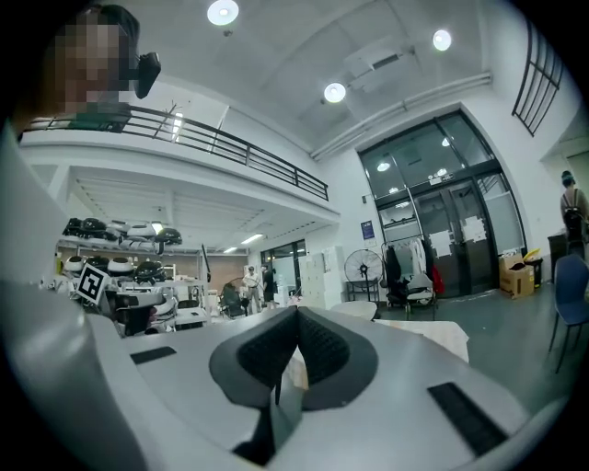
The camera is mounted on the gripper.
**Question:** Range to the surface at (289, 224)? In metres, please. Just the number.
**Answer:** 4.60

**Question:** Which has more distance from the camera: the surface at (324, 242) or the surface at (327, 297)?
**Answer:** surface at (324, 242)

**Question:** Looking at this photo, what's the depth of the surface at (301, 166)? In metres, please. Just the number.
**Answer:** 4.00

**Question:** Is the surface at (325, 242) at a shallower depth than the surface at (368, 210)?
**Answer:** no

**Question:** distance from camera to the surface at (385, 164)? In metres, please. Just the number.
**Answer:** 3.57

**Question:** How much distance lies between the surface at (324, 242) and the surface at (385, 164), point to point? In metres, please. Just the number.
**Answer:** 3.16

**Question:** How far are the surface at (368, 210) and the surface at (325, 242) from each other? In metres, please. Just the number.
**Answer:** 1.65

